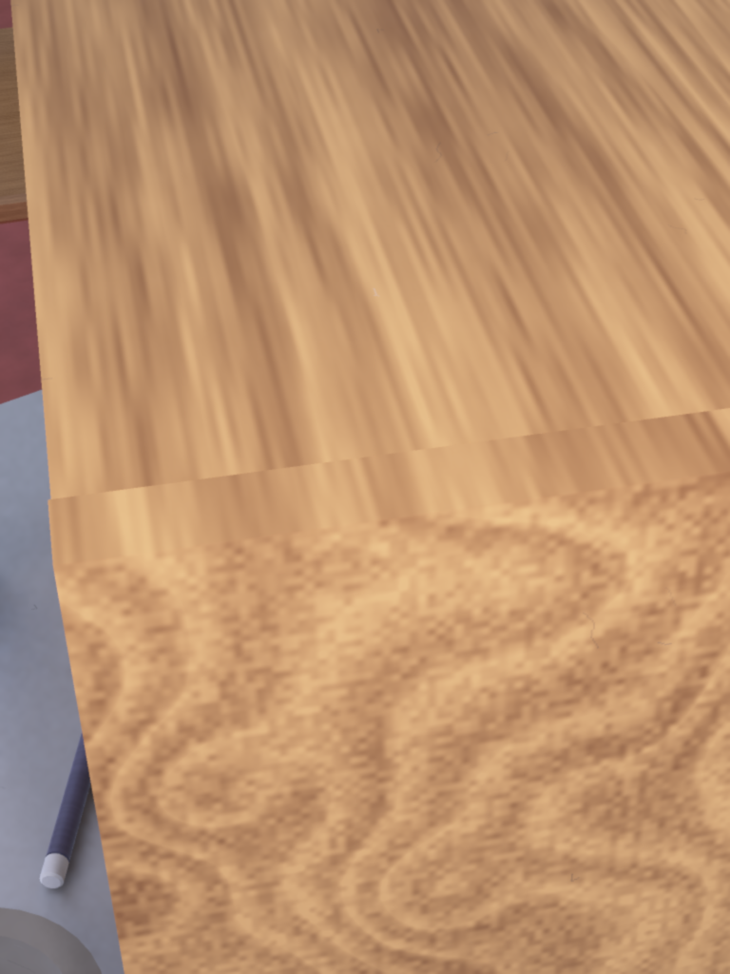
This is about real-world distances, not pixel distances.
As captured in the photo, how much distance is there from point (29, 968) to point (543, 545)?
404 millimetres

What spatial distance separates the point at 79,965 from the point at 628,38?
373 mm

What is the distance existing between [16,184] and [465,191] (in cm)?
143.3

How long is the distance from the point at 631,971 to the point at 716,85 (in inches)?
8.11

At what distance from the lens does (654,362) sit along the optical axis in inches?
12.92

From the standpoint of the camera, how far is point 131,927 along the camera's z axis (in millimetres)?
343

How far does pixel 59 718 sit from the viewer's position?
75.2 centimetres

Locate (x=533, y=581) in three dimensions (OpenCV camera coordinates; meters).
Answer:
(0.029, 0.017, 0.308)

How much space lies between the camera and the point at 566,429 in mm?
312

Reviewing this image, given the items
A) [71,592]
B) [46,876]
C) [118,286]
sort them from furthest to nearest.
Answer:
[46,876], [118,286], [71,592]

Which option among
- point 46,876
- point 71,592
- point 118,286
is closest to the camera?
point 71,592

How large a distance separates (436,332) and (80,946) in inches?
14.45

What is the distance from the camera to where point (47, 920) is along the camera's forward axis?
2.092 ft

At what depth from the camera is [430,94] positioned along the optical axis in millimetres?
420

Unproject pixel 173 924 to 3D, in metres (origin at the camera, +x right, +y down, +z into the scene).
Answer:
(-0.038, 0.086, 0.345)

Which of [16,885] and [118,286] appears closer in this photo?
[118,286]

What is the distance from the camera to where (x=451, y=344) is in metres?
0.335

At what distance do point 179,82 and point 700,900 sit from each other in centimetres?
22.6

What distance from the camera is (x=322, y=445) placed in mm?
310

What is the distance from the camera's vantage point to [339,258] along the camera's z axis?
0.361 meters

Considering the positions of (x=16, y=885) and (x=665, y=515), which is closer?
(x=665, y=515)

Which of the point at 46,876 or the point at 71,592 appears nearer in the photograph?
the point at 71,592

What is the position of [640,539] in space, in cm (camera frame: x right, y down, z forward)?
(4.8, 0.9, 30.7)
